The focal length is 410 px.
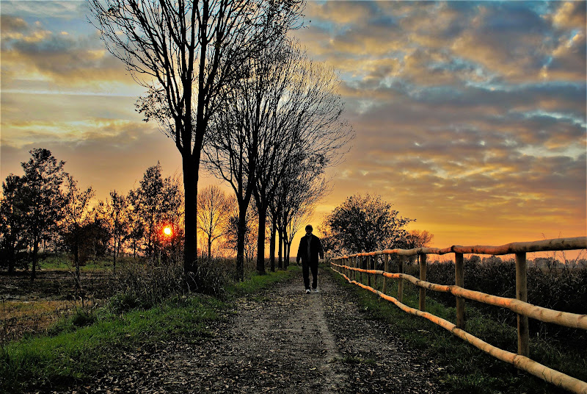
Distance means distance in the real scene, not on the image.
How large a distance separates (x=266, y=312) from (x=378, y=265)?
22.2m

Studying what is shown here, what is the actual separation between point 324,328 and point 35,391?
5222 mm

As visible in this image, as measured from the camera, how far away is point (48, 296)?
951 inches

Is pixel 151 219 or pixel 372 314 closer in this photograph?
pixel 372 314

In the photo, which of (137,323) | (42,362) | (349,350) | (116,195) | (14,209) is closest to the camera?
(42,362)

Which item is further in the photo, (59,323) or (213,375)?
(59,323)

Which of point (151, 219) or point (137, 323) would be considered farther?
point (151, 219)

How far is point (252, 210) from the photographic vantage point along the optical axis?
47.0 metres

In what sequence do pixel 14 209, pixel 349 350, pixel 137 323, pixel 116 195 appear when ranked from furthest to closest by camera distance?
pixel 116 195, pixel 14 209, pixel 137 323, pixel 349 350

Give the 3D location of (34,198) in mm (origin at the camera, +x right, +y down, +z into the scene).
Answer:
(-25306, 108, 40250)

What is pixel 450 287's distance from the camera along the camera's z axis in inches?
288

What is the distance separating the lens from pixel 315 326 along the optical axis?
8.77m

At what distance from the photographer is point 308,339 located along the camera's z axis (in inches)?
294

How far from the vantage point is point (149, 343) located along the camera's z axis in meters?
7.01

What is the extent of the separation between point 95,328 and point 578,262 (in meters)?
11.3

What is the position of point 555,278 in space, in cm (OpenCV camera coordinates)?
(689, 215, 1083)

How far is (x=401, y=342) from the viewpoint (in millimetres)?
7336

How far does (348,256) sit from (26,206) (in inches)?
1335

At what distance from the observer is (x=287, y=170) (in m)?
28.2

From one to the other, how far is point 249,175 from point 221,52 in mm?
9734

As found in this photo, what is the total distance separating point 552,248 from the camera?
181 inches

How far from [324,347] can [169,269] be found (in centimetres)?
675

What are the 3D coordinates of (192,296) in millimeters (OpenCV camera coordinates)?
(-2799, 2759, 11414)
